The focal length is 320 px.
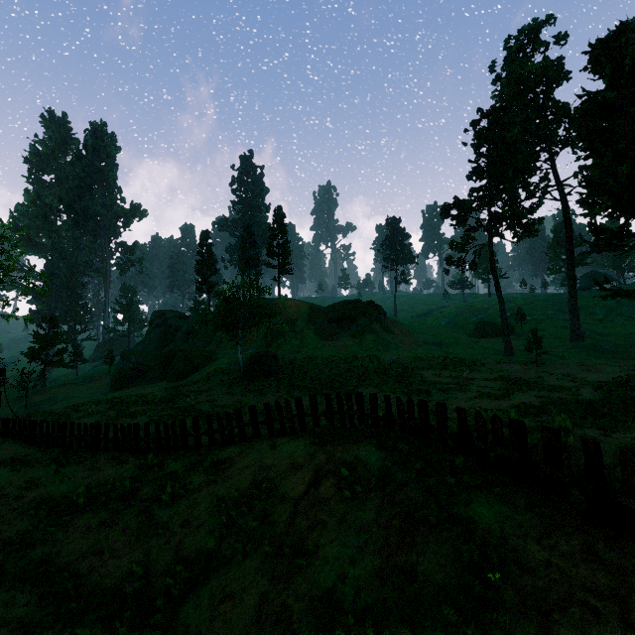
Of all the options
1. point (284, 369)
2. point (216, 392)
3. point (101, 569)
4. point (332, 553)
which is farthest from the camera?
point (284, 369)

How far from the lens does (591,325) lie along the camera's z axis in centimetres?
4969

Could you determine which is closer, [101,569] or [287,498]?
[287,498]

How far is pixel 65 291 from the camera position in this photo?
7256 cm

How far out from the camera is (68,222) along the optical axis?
79.7 metres

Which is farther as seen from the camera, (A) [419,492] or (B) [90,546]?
(B) [90,546]

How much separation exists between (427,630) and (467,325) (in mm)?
60028

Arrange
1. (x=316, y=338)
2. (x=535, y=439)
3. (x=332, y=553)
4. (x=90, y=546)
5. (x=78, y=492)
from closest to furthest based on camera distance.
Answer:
1. (x=332, y=553)
2. (x=535, y=439)
3. (x=90, y=546)
4. (x=78, y=492)
5. (x=316, y=338)

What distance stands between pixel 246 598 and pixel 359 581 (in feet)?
8.31

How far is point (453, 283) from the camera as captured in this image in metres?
78.9

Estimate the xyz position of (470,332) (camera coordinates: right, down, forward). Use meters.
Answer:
(24.82, 2.49, 51.41)

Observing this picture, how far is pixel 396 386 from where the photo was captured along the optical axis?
26.3m

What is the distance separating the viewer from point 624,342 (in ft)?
122

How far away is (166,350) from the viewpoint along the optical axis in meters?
42.8

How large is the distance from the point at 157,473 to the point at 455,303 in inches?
3120

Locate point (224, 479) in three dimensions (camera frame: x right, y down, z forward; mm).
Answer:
(-2799, 4894, 9578)

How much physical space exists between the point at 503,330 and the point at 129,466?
124 feet

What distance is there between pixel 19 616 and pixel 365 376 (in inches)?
1001

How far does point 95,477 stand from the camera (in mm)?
11961

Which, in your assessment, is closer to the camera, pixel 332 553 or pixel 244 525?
pixel 332 553

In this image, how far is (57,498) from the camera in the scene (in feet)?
36.7

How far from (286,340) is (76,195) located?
66205 mm

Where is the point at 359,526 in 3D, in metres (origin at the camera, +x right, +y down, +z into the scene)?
(0.80, 3.99, 6.06)
